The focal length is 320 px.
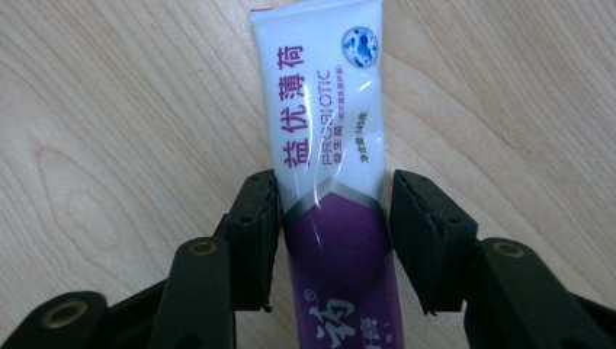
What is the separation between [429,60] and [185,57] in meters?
0.087

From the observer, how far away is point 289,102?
3.68 inches

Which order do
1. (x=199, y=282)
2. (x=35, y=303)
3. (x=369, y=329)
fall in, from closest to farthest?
(x=199, y=282)
(x=369, y=329)
(x=35, y=303)

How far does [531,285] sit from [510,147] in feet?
0.234

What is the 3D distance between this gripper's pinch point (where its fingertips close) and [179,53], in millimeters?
75

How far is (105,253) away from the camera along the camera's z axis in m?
0.111

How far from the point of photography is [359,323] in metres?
0.088

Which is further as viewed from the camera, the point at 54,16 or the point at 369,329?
the point at 54,16

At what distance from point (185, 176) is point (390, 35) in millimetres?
89

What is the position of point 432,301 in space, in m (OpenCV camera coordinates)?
(0.029, 0.029, 0.072)

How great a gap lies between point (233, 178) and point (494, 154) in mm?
93

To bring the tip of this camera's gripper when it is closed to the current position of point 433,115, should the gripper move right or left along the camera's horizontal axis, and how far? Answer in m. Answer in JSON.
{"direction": "right", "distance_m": 0.036}

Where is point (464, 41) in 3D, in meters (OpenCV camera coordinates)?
(0.056, -0.048, 0.112)

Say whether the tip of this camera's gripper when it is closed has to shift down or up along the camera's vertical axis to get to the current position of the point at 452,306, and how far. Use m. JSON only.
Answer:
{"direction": "down", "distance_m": 0.022}

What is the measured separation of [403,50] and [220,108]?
0.225ft

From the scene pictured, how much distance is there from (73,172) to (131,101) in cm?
3.3

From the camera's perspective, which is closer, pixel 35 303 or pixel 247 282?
pixel 247 282

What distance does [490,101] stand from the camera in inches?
4.40

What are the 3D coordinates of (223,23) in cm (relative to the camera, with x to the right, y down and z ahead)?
(-3.0, -5.4, 11.2)

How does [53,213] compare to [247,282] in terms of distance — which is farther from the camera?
[53,213]

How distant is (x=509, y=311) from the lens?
52 mm

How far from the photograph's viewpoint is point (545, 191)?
0.365 ft

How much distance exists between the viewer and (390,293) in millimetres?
90

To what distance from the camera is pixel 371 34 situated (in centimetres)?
9.7

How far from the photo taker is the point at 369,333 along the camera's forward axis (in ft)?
0.290

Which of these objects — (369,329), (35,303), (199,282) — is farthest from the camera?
(35,303)

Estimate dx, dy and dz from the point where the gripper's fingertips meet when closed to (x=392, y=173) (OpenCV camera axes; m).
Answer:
(0.022, -0.009, -0.001)
